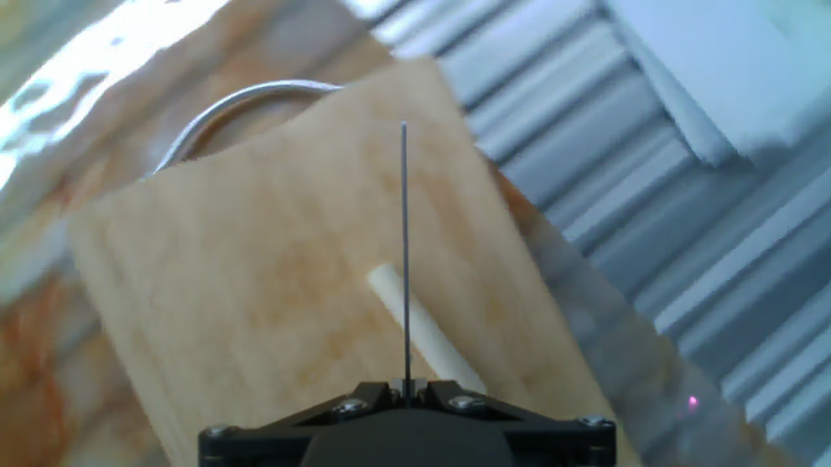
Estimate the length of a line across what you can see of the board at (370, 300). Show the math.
Actual size ~ 23.4 cm
Edge pixels: (143, 405), (517, 233)
Size in the image = sqrt((517 - 143)**2 + (405 - 233)**2) = 412 px
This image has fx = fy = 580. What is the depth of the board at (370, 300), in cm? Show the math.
Depth = focal length * actual size / size in the image = 580 * 23.4 / 412 = 32.9 cm
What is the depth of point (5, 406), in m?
0.346
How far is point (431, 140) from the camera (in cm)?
34.4
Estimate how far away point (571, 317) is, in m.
0.362
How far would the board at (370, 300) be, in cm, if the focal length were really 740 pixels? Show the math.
Depth = focal length * actual size / size in the image = 740 * 23.4 / 412 = 42.0 cm
